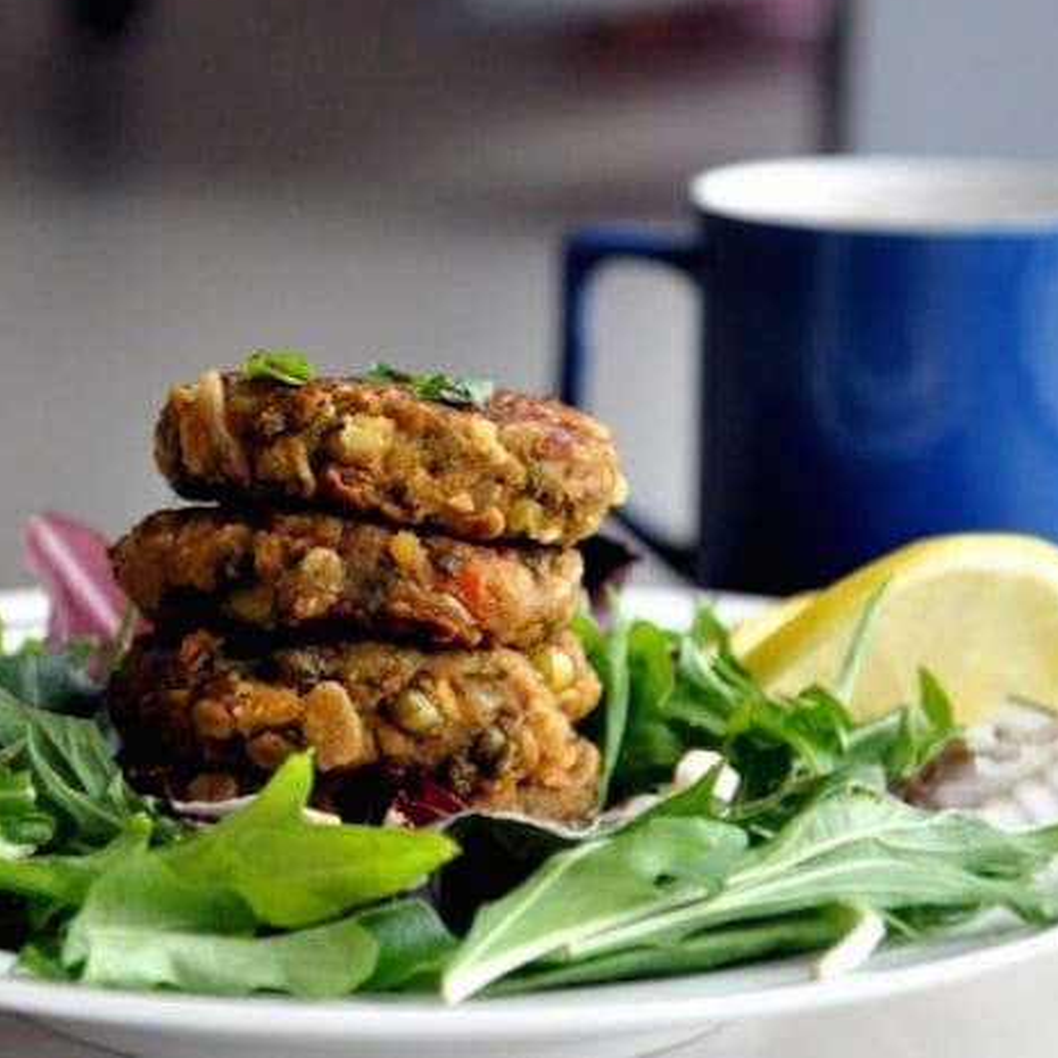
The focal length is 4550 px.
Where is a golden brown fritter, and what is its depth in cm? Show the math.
Location: (365, 717)
Edges: (110, 704), (592, 745)
Span in pixels = sqrt((592 - 110)^2 + (745 - 704)^2) = 484 px
Physical span ≈ 6.8 cm
Depth = focal length * physical span / span in pixels = 4550 * 6.8 / 484 = 63.9 cm
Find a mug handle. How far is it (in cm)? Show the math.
Location: (583, 328)
Edges: (601, 224), (679, 574)
Span in pixels = sqrt((679 - 601)^2 + (574 - 224)^2) = 359 px
Physical span ≈ 7.1 cm
Depth = focal length * physical span / span in pixels = 4550 * 7.1 / 359 = 90.0 cm
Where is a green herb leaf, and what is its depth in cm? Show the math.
Location: (306, 856)
Edges: (169, 849), (447, 861)
Span in pixels = sqrt((447 - 169)^2 + (861 - 849)^2) = 278 px
Physical span ≈ 3.6 cm
Depth = focal length * physical span / span in pixels = 4550 * 3.6 / 278 = 58.9 cm
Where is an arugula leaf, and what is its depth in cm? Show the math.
Location: (262, 893)
Edges: (67, 933), (449, 856)
Span in pixels = sqrt((449 - 67)^2 + (933 - 856)^2) = 390 px
Physical span ≈ 5.1 cm
Depth = focal length * physical span / span in pixels = 4550 * 5.1 / 390 = 59.5 cm
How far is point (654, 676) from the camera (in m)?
0.706
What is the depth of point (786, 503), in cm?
84.7
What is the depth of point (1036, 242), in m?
0.819
